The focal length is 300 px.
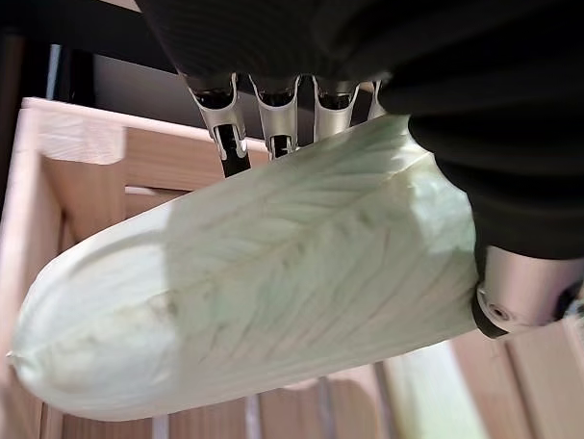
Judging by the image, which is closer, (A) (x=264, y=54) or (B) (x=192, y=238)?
(A) (x=264, y=54)

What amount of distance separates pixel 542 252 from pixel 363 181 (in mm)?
49

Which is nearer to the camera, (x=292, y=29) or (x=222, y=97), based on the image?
(x=292, y=29)

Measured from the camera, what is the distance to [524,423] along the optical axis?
1.093 feet

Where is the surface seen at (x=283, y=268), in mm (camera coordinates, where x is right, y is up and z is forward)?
(-3, -16, 98)

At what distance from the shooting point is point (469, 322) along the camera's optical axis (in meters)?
0.103

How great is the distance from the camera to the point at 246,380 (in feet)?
0.360

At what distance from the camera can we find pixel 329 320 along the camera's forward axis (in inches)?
3.83

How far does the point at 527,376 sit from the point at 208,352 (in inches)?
16.28

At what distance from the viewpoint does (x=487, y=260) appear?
0.278 feet

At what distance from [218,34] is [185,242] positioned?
0.207 ft

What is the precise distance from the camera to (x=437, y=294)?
93 mm

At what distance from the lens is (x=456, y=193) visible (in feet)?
0.291

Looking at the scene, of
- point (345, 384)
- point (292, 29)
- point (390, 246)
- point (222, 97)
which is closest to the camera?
point (292, 29)

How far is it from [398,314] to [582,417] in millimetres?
373

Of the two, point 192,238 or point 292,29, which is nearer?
point 292,29

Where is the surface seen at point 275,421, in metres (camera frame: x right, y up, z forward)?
(-0.014, -0.183, 0.265)

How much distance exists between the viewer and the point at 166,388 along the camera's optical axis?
0.102 meters

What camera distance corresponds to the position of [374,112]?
0.120 metres

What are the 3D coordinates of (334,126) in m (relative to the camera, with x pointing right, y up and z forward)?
(0.020, 0.043, 0.143)

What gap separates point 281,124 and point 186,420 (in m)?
0.235

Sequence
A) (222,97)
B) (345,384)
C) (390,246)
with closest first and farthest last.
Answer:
(390,246), (222,97), (345,384)

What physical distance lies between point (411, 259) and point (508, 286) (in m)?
0.026
